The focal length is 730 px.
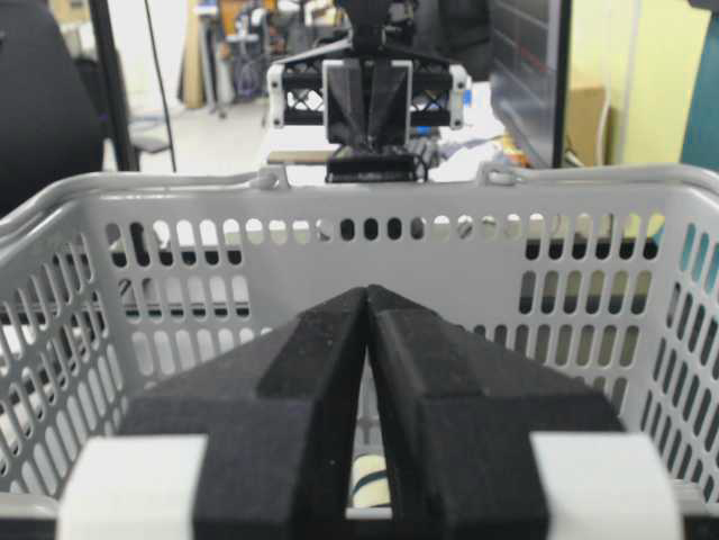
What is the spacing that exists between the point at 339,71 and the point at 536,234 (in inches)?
7.08

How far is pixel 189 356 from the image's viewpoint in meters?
0.430

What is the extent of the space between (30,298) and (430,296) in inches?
8.39

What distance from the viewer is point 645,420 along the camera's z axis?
0.425 meters

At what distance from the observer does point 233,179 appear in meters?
0.404

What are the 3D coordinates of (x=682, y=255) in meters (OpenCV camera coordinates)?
(0.173, -0.013, 0.385)

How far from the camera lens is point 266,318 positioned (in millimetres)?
434

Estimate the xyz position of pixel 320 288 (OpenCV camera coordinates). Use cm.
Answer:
(-2.0, 0.5, 42.5)

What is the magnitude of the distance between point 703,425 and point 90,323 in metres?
0.326

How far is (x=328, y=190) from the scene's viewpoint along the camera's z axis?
401 millimetres

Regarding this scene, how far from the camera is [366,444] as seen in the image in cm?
44.9

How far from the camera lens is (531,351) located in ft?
1.427

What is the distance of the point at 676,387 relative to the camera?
0.380 m

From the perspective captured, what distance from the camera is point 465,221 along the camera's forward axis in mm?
388

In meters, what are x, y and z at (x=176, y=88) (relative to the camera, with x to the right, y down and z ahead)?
(-1.049, -1.133, 4.303)
